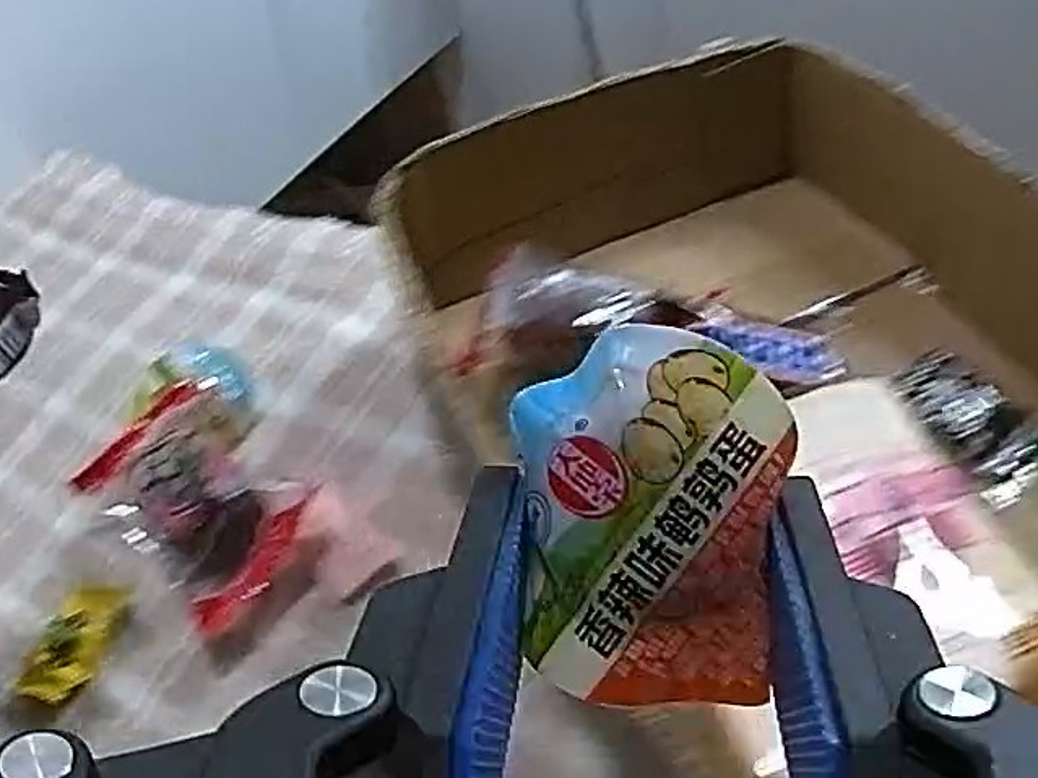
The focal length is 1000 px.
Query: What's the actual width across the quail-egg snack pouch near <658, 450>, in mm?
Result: 27
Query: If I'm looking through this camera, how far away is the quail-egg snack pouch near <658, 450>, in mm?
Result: 106
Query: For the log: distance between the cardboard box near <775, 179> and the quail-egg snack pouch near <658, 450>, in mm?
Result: 296
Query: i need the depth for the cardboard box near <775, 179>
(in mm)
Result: 393
